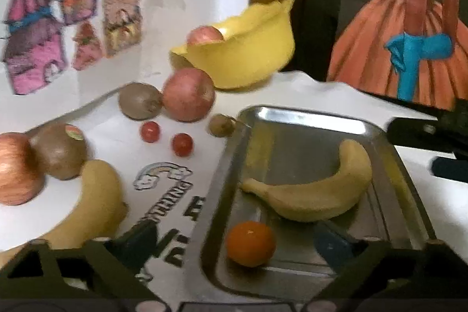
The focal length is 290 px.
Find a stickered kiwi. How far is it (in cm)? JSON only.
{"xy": [59, 152], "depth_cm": 23.4}
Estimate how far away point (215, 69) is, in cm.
43.6
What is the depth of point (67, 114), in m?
0.310
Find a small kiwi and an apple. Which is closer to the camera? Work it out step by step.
Small kiwi: at (221, 124), depth ≈ 34.2 cm
Apple: at (11, 169), depth ≈ 19.3 cm
Compare the depths: 19.3 < 34.2
Answer: apple
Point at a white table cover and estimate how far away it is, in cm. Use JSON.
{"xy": [332, 93], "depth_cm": 52.1}
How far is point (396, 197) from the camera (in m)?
0.273
